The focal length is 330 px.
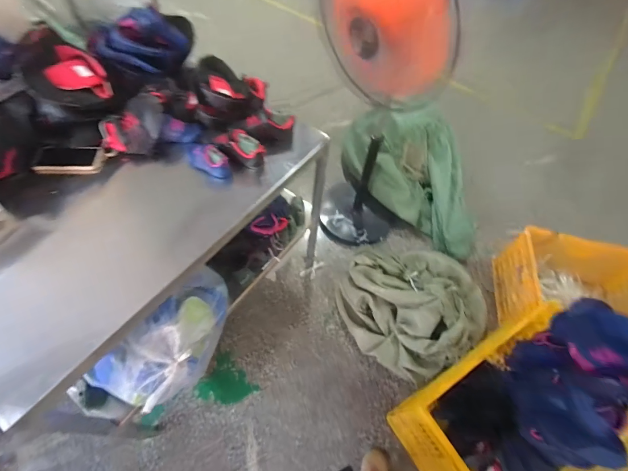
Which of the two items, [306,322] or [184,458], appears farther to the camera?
[306,322]

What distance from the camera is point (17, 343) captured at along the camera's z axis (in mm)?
993

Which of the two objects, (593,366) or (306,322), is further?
(306,322)

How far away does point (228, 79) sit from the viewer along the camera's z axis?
101.6 cm

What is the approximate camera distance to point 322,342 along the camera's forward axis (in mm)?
1436

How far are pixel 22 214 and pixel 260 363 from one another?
0.96 m

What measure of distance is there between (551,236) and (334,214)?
1.03m

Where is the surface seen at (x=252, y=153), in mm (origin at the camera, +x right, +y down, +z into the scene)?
(-172, -229, 908)

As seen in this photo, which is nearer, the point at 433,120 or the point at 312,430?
the point at 312,430

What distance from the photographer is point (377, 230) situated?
1888 millimetres

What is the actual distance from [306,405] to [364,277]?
576mm

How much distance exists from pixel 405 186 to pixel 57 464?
1819mm

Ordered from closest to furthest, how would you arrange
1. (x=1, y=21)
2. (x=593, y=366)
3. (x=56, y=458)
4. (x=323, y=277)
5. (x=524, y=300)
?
1. (x=593, y=366)
2. (x=1, y=21)
3. (x=56, y=458)
4. (x=524, y=300)
5. (x=323, y=277)

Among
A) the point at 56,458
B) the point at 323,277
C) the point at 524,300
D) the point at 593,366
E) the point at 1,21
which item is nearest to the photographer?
the point at 593,366

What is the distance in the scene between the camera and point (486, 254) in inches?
66.25

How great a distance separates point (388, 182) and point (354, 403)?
1046mm

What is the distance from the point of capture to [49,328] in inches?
41.72

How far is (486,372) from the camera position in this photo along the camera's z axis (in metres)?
1.25

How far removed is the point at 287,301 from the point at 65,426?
874 mm

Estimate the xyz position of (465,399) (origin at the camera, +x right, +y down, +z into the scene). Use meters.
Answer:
(0.593, 0.642, 1.274)

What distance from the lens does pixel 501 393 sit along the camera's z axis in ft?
4.00

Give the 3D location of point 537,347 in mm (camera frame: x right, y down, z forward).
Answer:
(607, 303, 883)

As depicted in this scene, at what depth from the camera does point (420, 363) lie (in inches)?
52.16
